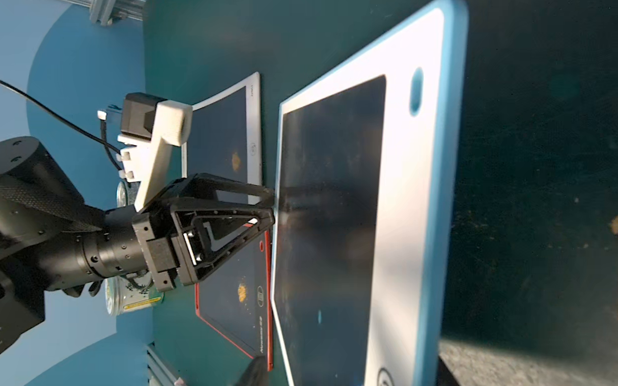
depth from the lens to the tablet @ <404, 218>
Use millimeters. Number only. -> 86
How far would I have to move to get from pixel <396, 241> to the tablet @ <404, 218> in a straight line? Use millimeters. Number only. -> 7
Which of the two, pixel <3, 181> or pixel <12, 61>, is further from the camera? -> pixel <12, 61>
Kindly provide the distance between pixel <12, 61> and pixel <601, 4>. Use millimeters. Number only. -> 893
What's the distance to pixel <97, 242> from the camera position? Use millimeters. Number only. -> 296
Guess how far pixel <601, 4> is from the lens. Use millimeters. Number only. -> 139
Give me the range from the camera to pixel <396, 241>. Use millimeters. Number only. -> 89
